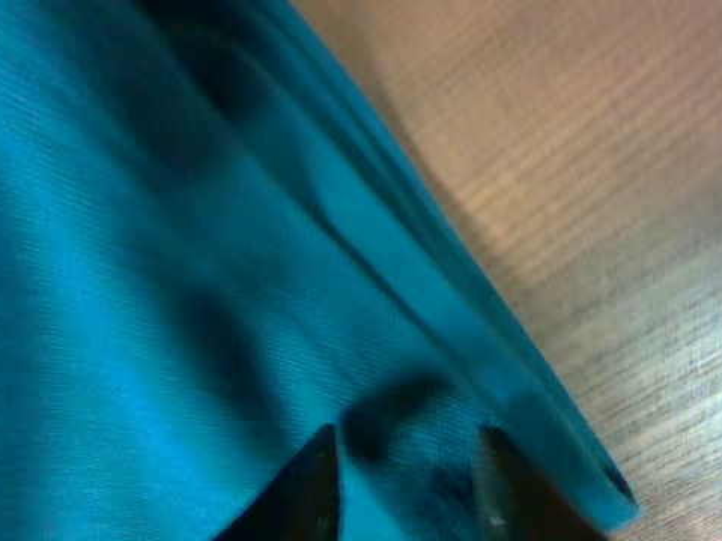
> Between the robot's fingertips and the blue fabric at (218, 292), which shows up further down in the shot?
the robot's fingertips
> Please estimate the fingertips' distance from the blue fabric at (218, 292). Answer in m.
approximately 0.06 m
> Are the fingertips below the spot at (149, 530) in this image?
no
